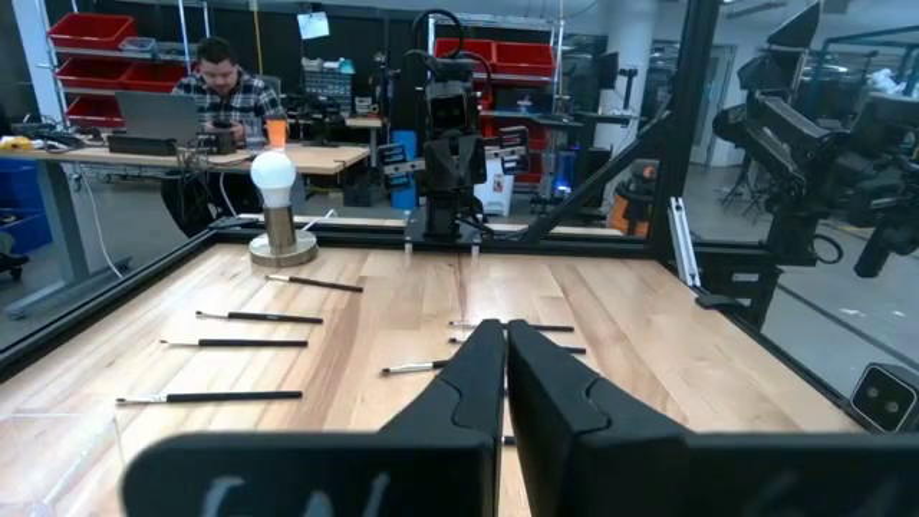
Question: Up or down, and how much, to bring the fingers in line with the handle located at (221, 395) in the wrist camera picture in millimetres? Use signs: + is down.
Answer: 178

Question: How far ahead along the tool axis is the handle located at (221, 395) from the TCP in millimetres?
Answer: 224

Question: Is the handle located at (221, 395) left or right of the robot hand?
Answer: left

